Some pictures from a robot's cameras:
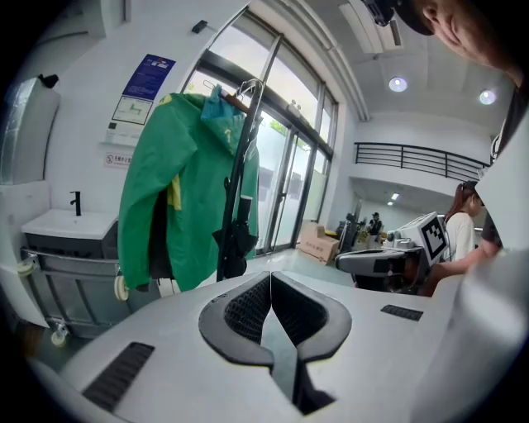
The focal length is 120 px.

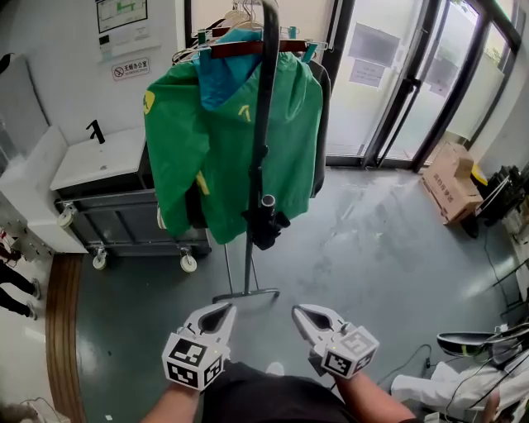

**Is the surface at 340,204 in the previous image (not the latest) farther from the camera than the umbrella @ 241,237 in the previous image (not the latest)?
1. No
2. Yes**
2. Yes

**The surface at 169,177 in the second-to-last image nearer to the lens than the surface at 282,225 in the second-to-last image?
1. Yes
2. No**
1. Yes

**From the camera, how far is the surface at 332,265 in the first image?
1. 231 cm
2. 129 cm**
1. 231 cm

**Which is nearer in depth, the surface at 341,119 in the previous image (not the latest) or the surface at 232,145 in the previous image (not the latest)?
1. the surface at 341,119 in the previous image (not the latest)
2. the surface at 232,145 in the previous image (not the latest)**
2. the surface at 232,145 in the previous image (not the latest)

